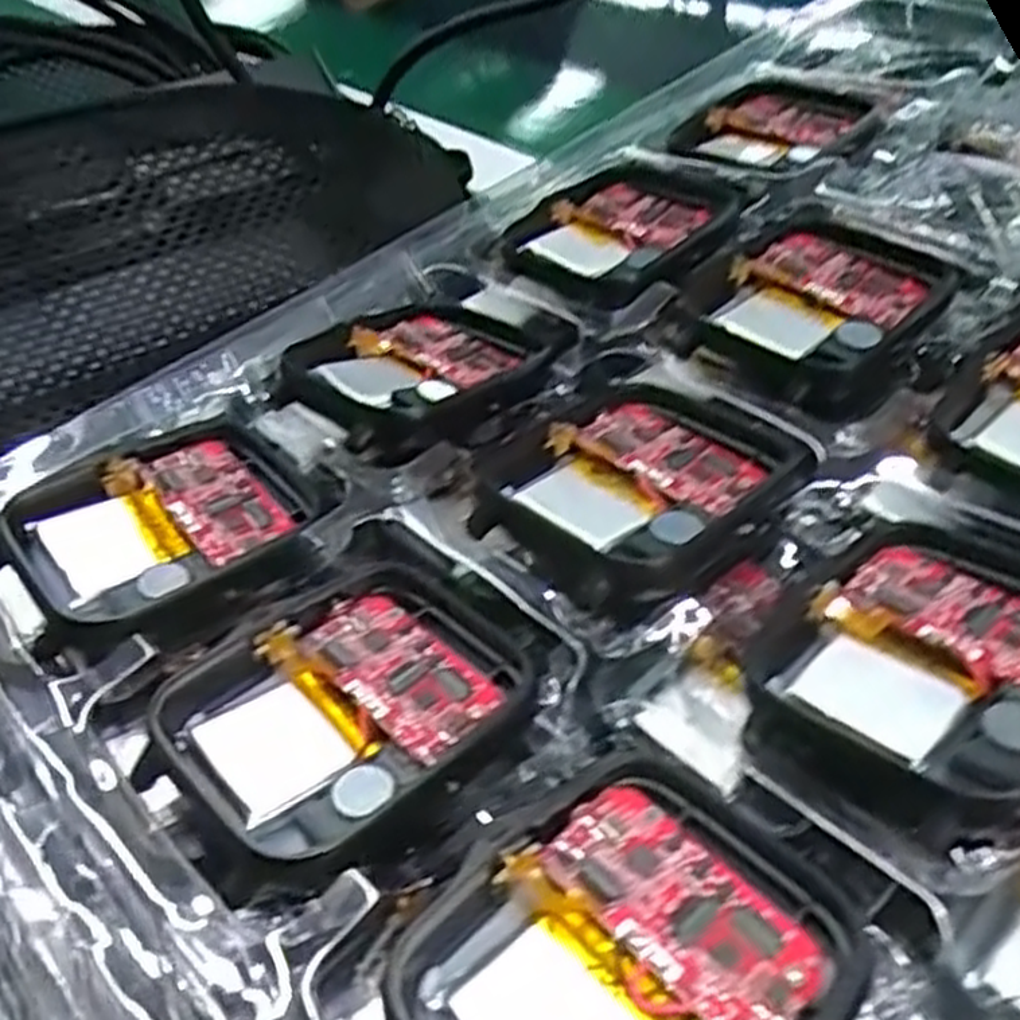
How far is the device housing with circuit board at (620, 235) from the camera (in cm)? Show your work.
Endpoints: (529, 279), (722, 184)
Real size ≈ 4.5 cm
Apparent size = √((722 − 529)² + (279 − 184)²) = 215 px
Focal length ≈ 980 px
Depth = focal length × real size / apparent size = 980 × 4.5 / 215 = 20.5 cm
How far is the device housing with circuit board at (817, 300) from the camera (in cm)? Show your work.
Endpoints: (700, 266), (904, 372)
Real size ≈ 4.2 cm
Apparent size = √((904 − 700)² + (372 − 266)²) = 230 px
Depth = focal length × real size / apparent size = 980 × 4.2 / 230 = 17.9 cm
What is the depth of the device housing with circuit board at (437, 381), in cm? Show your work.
Endpoints: (275, 402), (553, 328)
Real size ≈ 5.3 cm
Apparent size = √((553 − 275)² + (402 − 328)²) = 288 px
Depth = focal length × real size / apparent size = 980 × 5.3 / 288 = 18.0 cm
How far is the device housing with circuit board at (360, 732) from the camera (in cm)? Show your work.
Endpoints: (225, 897), (524, 651)
Real size ≈ 5.0 cm
Apparent size = √((524 − 225)² + (897 − 651)²) = 387 px
Depth = focal length × real size / apparent size = 980 × 5.0 / 387 = 12.7 cm
